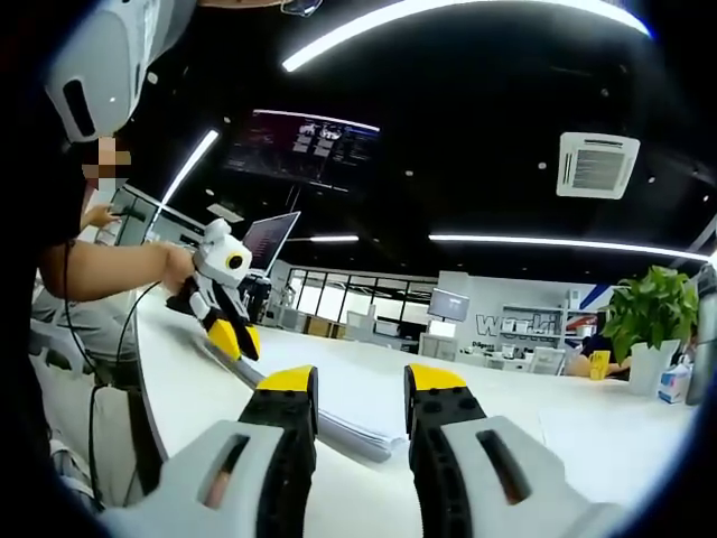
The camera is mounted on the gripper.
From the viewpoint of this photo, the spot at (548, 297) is 3.90 m away.
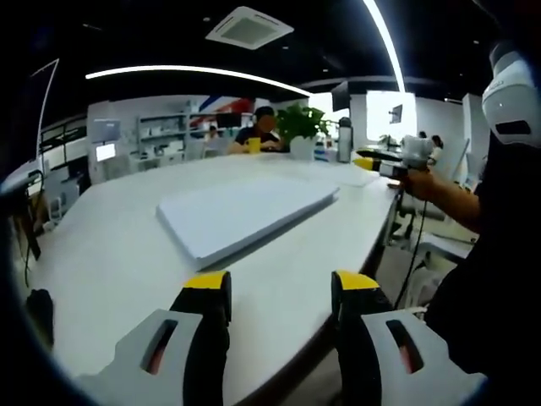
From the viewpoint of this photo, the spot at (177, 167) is 0.88 m away.
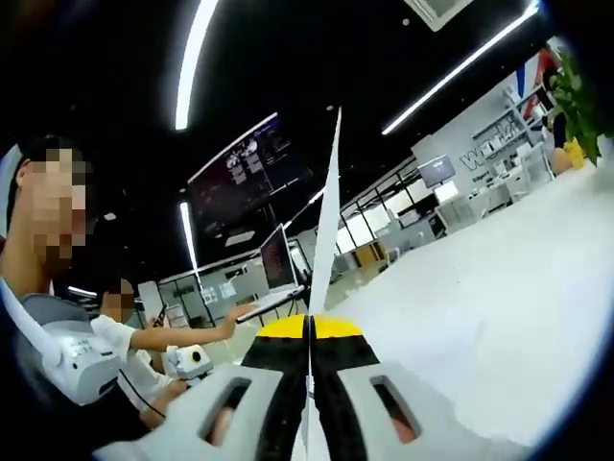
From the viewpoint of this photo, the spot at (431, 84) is 2.30 m away.
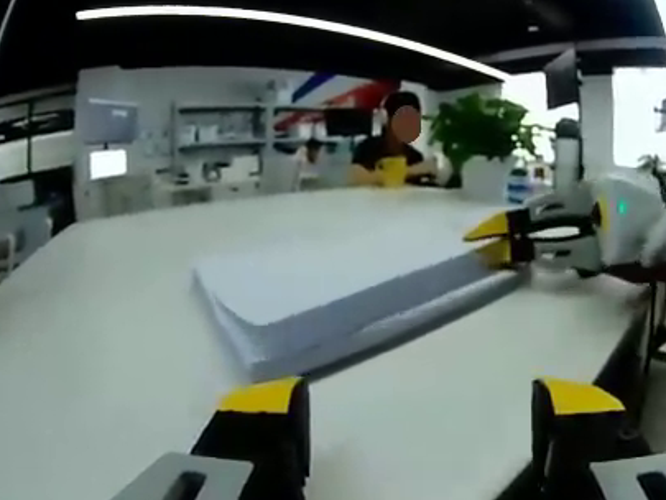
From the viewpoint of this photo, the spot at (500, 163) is 0.84 m away.
